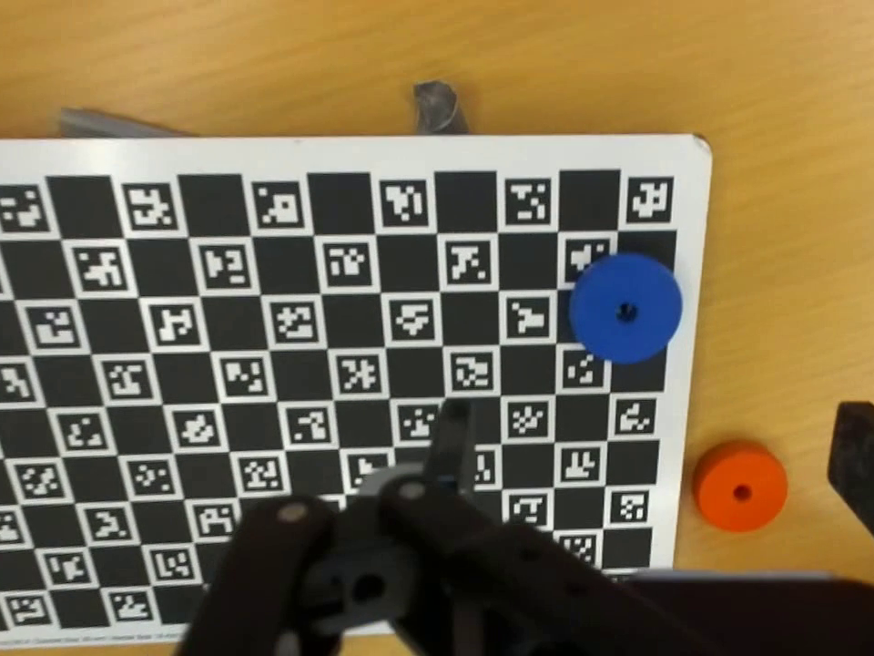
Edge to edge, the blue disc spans 4 cm.
